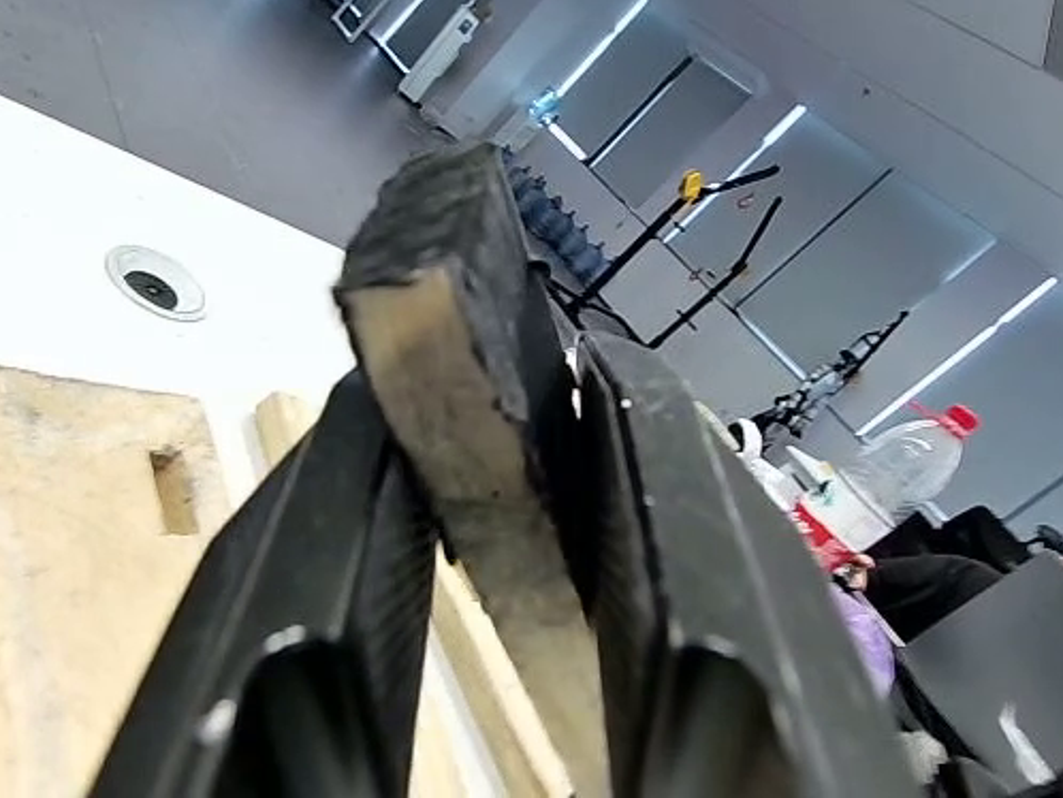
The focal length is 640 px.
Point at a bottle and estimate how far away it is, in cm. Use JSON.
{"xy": [906, 466], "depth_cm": 77.6}
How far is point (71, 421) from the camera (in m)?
0.229
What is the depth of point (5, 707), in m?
0.155
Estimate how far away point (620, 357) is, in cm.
8.1
